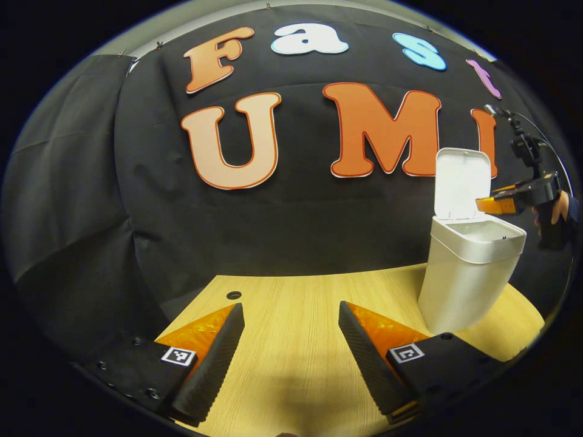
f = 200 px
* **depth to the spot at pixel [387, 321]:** 10.0 centimetres.
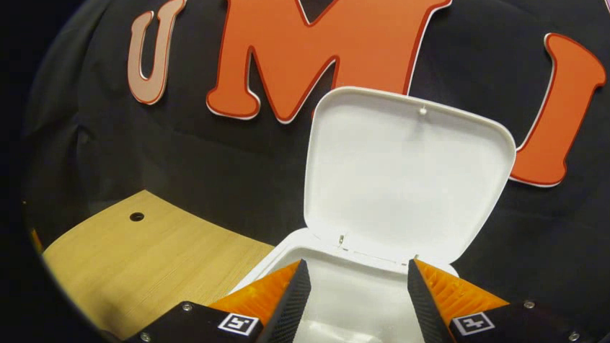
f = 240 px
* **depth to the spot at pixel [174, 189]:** 60.9 centimetres.
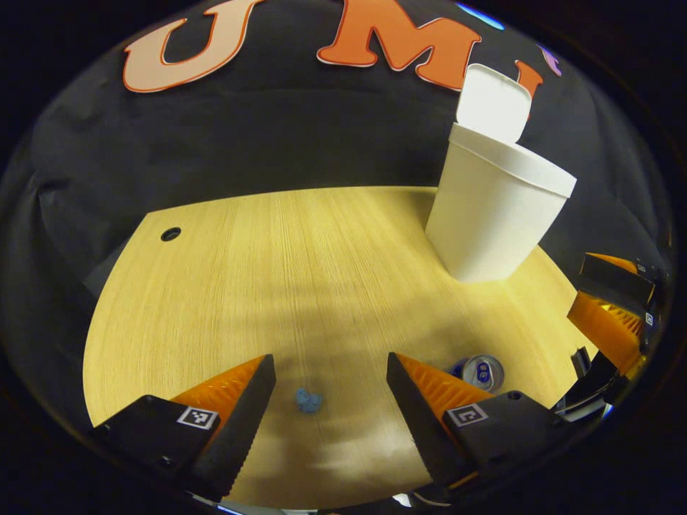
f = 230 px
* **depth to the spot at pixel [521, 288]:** 35.2 centimetres.
